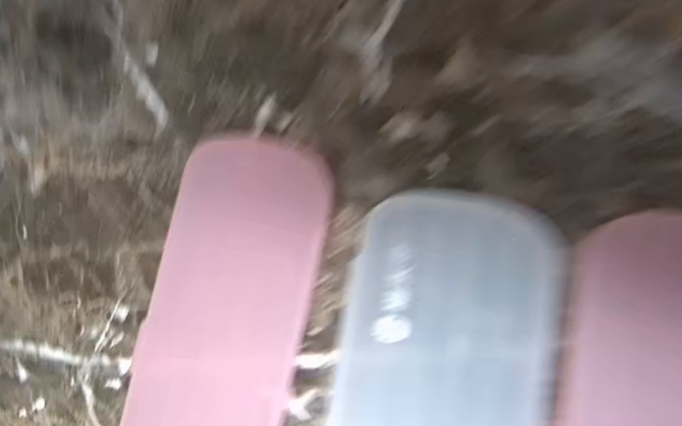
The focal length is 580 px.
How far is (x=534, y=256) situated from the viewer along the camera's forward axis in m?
0.27

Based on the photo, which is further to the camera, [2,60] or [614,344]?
[2,60]

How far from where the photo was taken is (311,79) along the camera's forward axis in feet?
0.99

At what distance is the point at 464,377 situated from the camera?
0.27 meters

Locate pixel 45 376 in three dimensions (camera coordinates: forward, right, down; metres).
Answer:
(0.297, -0.164, 0.088)

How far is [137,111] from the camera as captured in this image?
1.022ft

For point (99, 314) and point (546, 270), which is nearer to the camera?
point (546, 270)

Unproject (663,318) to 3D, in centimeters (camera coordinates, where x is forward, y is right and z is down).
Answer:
(26.6, 11.3, 3.6)

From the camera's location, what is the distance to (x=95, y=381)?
0.29 m

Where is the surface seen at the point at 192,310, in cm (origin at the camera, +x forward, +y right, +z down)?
(28.7, -7.6, 4.7)

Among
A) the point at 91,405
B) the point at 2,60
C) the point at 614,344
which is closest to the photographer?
the point at 614,344

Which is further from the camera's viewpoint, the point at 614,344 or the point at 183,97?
the point at 183,97

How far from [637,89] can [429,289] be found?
0.372ft

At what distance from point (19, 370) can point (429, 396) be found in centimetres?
21.7

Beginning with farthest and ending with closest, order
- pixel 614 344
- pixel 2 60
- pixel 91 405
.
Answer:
pixel 2 60 > pixel 91 405 > pixel 614 344

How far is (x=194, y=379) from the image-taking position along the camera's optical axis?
28.1 centimetres

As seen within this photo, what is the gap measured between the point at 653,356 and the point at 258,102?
0.19 m

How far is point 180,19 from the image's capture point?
12.43 inches

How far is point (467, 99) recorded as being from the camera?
11.41 inches

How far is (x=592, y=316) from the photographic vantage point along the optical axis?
269 mm

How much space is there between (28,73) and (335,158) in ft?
0.66

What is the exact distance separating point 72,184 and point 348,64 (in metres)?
0.17

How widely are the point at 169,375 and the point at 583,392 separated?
173mm
